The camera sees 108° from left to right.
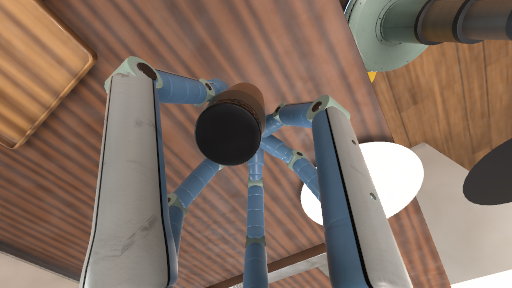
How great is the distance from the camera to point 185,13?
282mm

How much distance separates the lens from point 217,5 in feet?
0.911

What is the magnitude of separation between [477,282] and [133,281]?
148.3 centimetres

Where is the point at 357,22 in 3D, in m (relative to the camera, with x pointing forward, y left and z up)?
(0.837, -0.453, 0.542)

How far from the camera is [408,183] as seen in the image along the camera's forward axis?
0.439 m

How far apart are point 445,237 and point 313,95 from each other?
4.194ft

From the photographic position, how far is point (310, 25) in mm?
291

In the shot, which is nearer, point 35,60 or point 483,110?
point 35,60

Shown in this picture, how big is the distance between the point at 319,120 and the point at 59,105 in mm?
488

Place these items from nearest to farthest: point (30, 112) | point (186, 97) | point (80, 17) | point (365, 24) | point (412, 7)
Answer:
point (186, 97) < point (80, 17) < point (30, 112) < point (412, 7) < point (365, 24)

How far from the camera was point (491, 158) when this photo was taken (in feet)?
1.390

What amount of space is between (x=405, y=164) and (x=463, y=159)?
5.949ft

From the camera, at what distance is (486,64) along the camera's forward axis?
3.884 feet

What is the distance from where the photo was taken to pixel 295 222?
534mm

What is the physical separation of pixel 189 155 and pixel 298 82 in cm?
27.2

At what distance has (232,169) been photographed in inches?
17.12

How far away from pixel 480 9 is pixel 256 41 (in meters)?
0.634

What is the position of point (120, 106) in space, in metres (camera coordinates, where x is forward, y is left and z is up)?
(0.054, 0.039, 0.011)

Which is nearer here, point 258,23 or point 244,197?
point 258,23

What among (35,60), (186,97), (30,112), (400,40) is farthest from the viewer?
(400,40)

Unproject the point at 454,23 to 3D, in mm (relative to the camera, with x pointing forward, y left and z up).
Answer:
(538, -569, 345)

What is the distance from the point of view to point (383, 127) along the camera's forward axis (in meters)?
0.382

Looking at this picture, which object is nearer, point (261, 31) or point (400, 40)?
point (261, 31)
